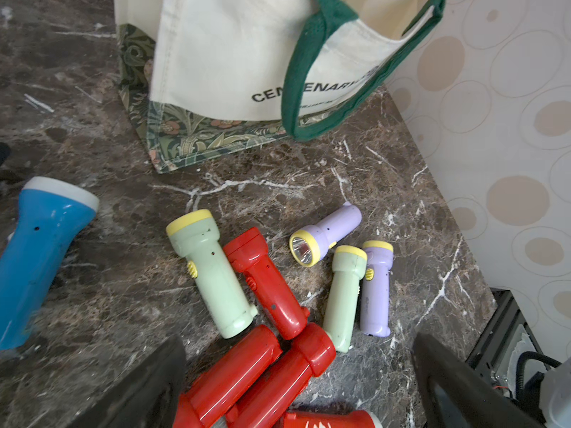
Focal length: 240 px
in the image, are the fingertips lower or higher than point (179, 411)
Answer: Higher.
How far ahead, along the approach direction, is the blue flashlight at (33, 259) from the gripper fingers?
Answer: 8.2cm.
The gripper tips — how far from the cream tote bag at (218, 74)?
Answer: 18.9cm.
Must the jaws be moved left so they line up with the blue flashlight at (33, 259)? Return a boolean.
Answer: True
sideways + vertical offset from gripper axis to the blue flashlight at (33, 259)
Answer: Left 19.7cm; down 2.0cm.
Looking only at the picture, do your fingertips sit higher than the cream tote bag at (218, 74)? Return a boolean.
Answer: False.
